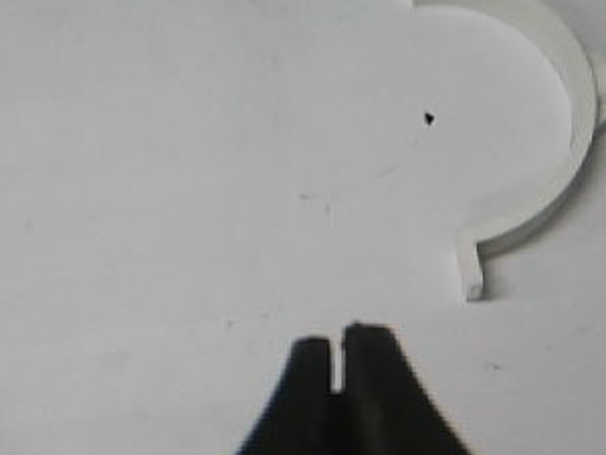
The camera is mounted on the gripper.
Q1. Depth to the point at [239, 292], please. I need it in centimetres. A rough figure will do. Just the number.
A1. 37

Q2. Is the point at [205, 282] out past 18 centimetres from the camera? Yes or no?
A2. Yes

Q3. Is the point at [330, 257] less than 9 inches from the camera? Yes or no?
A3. No

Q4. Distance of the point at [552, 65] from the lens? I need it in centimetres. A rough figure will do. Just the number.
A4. 39

